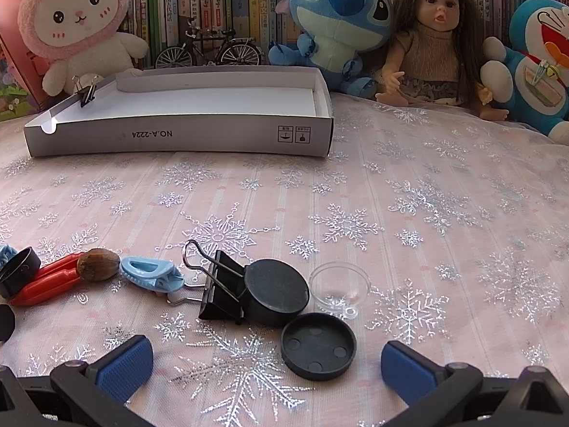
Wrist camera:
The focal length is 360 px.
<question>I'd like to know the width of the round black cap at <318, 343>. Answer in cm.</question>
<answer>That'd be about 3 centimetres.</answer>
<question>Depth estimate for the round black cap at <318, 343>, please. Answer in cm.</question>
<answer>I'd say 16 centimetres.</answer>
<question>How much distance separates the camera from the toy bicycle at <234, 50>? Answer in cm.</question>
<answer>Close to 51 centimetres.</answer>
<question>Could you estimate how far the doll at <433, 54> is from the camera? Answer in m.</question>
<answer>0.42 metres or so.</answer>
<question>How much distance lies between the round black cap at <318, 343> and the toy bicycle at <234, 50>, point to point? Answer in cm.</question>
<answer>About 52 centimetres.</answer>
